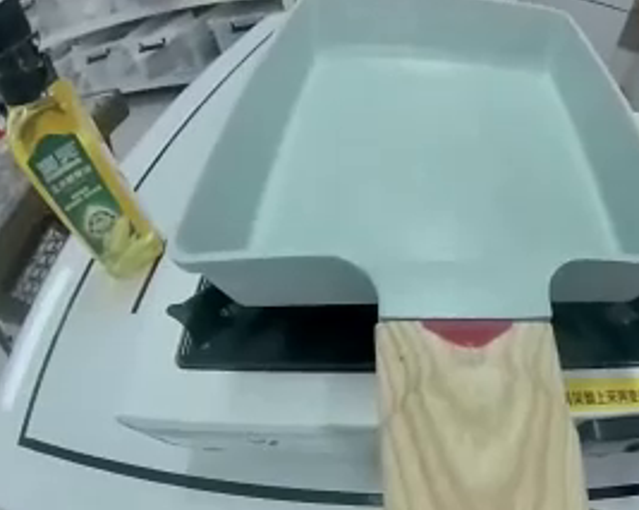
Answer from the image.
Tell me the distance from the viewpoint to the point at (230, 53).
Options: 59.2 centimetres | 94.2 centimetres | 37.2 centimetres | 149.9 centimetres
59.2 centimetres
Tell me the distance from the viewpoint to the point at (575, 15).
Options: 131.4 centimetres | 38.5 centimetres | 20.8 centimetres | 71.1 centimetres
131.4 centimetres
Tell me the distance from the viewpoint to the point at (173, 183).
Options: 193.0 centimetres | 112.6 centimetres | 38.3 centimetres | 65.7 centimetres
38.3 centimetres
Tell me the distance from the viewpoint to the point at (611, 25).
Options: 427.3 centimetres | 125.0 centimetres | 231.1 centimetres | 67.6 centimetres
125.0 centimetres
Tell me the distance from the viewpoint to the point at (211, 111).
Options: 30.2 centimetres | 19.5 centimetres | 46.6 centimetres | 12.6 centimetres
46.6 centimetres
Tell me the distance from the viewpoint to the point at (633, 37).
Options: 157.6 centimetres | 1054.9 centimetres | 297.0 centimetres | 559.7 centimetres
157.6 centimetres
